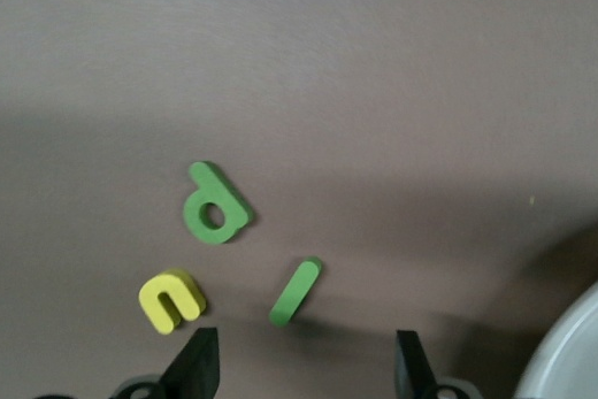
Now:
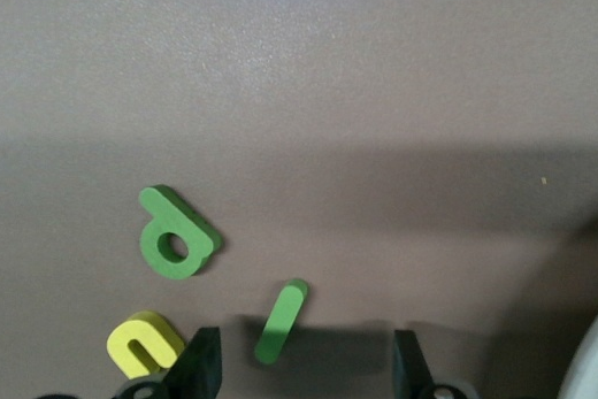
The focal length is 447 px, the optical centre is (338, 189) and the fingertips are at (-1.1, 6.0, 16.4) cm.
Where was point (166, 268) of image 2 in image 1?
[202, 233]
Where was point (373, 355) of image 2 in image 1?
[370, 330]
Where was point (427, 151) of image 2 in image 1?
[440, 163]
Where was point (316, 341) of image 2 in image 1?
[323, 313]
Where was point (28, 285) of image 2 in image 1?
[73, 234]
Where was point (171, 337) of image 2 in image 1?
[197, 295]
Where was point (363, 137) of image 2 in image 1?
[389, 145]
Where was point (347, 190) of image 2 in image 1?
[368, 186]
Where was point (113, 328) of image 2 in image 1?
[146, 280]
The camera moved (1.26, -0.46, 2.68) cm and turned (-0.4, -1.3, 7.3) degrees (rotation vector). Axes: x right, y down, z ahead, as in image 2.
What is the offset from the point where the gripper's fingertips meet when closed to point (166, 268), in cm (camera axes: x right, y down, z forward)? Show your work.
In image 1: (202, 233)
Lens distortion: small
Without the rotation = (202, 233) rotated by (0.4, 1.3, -7.3) degrees = (220, 246)
Shift in x = 220 - 166 = 54 px
Pixels from centre = 220 - 338 = -118 px
Depth = (focal length · move right - pixels from centre · move ahead) / shift = (447 · 1.26 - (-118) · 2.68) / 54 = (563.22 - (-316.24)) / 54 = 879.46 / 54 = 16.3 cm
Right of the camera = (x - centre x) · depth / focal length = (166 - 338) · 16.3 / 447 = -6.3 cm
Down from the camera = (y - centre y) · depth / focal length = (268 - 189) · 16.3 / 447 = 2.9 cm
From the fingertips = (right, down, depth) - fingertips = (-6.3, 2.9, 16.3) - (-1.1, 6.0, 16.4) = (-5.2, -3.1, -0.1) cm
Between the fingers? no
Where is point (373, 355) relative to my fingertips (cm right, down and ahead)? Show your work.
In image 1: (370, 330)
Lens distortion: small
Without the rotation = (370, 330) rotated by (0.4, 1.3, -7.3) degrees = (398, 321)
Shift in y = 321 - 355 = -34 px
Pixels from centre = 321 - 189 = 132 px
Depth = (focal length · move down - pixels from centre · move ahead) / shift = (447 · (-0.46) - 132 · 2.68) / (-34) = (-205.62 - 353.76) / (-34) = -559.38 / (-34) = 16.5 cm
Right of the camera = (x - centre x) · depth / focal length = (373 - 338) · 16.5 / 447 = 1.3 cm
Down from the camera = (y - centre y) · depth / focal length = (355 - 189) · 16.5 / 447 = 6.1 cm
From the fingertips = (right, down, depth) - fingertips = (1.3, 6.1, 16.5) - (-1.1, 6.0, 16.4) = (2.4, 0.1, 0.1) cm
Between the fingers? maybe
